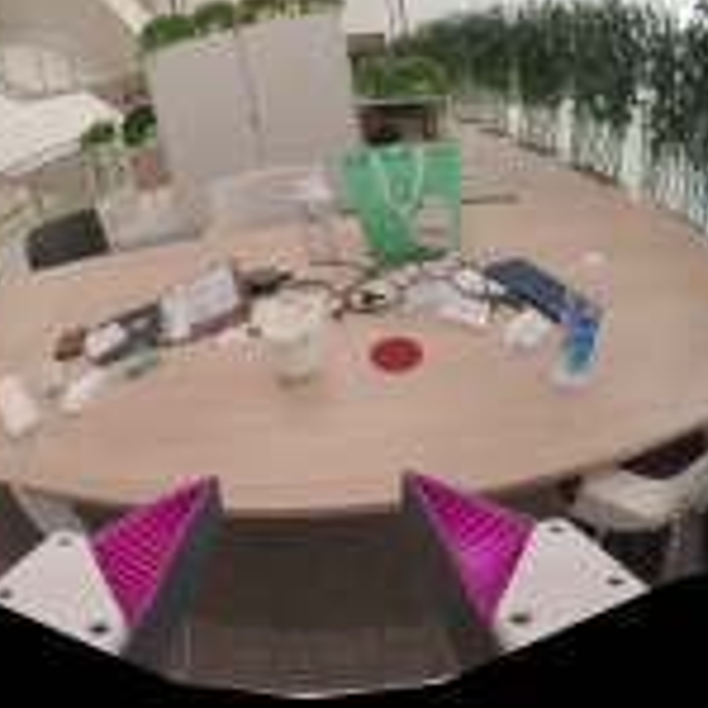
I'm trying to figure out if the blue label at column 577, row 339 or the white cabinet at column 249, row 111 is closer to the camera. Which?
The blue label sits closer.
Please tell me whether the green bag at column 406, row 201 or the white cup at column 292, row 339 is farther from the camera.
The green bag is deeper.
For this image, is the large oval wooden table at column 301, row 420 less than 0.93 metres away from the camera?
Yes
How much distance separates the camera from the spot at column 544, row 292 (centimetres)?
About 80.9 centimetres from the camera.
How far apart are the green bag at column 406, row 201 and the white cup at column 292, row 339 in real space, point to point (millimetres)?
Estimated: 494 millimetres.
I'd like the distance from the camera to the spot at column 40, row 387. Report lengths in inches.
About 28.1 inches from the camera.
